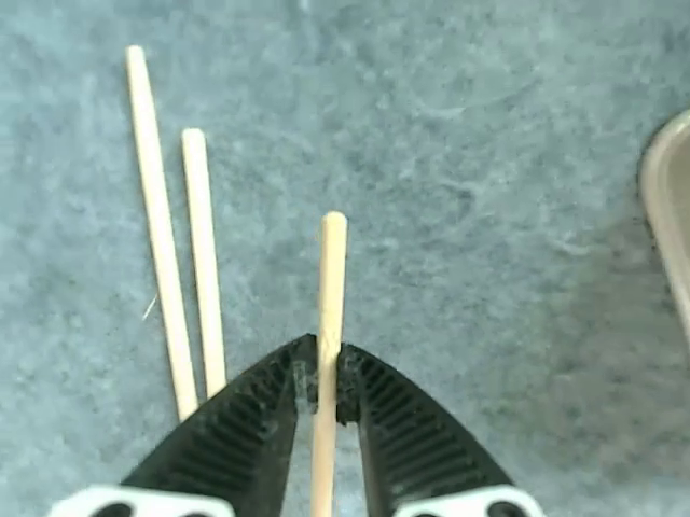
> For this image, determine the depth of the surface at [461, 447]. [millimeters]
About 89 mm.
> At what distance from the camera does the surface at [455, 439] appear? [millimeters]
About 90 mm.
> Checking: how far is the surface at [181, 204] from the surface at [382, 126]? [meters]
About 0.059 m.
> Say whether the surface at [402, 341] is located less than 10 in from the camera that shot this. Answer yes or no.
Yes.
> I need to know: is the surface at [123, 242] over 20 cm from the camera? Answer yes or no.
No.
